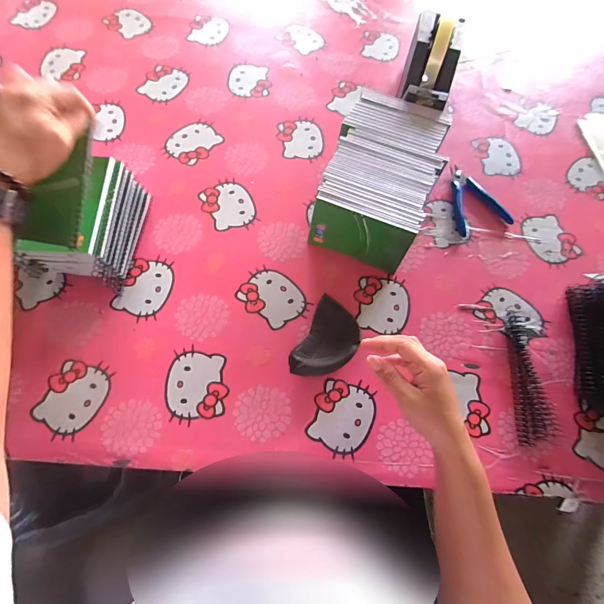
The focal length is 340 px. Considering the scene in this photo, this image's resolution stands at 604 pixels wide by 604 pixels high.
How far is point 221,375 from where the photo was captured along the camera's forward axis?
0.422 m

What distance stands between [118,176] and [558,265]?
0.603 m

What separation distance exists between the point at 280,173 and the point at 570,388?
492mm

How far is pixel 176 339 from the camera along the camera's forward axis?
435mm

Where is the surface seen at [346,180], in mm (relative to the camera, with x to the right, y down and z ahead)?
(57, -155, 436)

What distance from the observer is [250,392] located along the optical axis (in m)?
0.417

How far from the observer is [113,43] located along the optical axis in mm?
611

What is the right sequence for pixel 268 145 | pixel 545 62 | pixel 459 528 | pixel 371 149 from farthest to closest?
pixel 545 62 > pixel 268 145 > pixel 371 149 > pixel 459 528

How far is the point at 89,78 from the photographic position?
1.895 feet

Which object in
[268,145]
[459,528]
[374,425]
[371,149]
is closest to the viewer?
[459,528]

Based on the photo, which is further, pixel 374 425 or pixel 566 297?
pixel 566 297

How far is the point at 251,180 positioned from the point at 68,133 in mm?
252

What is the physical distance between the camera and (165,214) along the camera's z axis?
49.2cm

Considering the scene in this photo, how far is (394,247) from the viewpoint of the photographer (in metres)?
0.438

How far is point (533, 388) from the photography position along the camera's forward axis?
421mm

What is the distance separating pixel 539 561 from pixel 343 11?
1.584 metres

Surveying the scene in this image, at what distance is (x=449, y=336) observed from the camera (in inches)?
17.67

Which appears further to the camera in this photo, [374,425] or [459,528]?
[374,425]

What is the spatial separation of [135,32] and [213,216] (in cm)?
42.2

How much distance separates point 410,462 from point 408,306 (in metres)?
0.192

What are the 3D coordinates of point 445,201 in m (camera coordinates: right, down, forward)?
(0.217, -0.152, 0.518)

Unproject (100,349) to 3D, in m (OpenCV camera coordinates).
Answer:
(-0.251, 0.059, 0.426)
